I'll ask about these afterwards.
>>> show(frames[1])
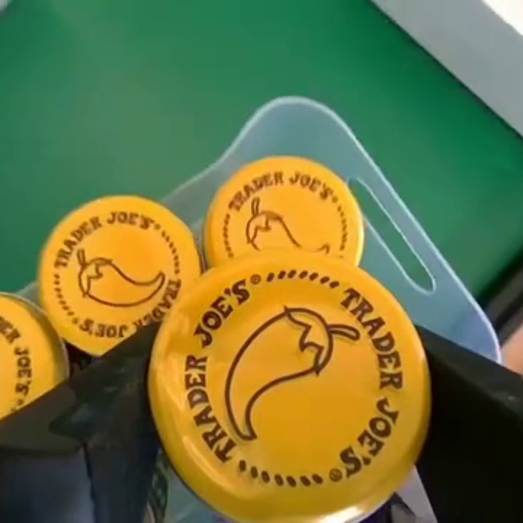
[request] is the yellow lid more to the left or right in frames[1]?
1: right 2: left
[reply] 2
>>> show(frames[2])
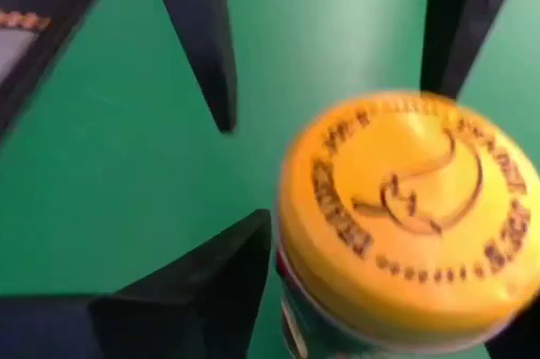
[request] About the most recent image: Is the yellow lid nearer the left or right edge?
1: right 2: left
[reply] 1
